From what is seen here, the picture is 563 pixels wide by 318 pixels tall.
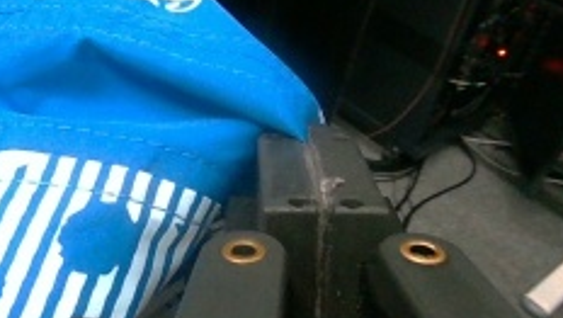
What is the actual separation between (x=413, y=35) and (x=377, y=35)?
12.4 centimetres

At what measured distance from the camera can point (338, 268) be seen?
83 millimetres

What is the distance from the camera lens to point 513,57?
1863mm

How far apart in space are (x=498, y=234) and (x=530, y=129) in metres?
0.37

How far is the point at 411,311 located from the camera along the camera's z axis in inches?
2.48

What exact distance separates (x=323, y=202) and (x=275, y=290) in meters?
0.02

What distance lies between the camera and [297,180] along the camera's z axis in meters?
0.09

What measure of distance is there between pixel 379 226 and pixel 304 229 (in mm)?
11

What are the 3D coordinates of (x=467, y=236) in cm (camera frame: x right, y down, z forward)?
(54.3, 22.8, 159.4)

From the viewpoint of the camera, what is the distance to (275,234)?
8.1 cm

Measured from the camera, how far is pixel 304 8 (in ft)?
4.99

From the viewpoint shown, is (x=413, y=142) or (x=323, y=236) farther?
(x=413, y=142)

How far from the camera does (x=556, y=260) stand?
158.5cm

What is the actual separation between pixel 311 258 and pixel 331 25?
62.30 inches

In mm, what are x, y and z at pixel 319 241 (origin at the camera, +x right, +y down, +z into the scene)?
(6, 13, 82)

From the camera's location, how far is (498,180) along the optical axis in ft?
6.04

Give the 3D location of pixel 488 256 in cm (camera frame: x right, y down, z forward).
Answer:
(58.7, 27.5, 154.5)

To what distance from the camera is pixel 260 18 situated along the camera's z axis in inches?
57.01

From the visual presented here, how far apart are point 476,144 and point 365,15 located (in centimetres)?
73.4
